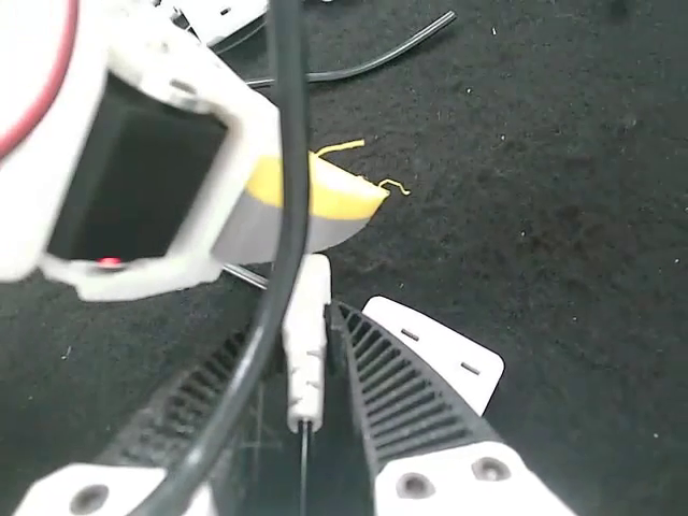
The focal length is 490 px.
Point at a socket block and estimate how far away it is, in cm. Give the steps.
Position in the image: (457, 360)
Opposite edges: (393, 301), (494, 389)
Size in the image = sqrt((494 - 393)**2 + (389 - 301)**2) = 134 px
Real size ~ 4.2 cm
Distance = focal length * real size / size in the image = 490 * 4.2 / 134 = 15.4 cm
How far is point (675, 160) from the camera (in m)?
0.207
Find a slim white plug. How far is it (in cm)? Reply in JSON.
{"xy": [307, 338], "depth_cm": 11.8}
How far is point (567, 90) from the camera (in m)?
0.224
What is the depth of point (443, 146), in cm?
21.3
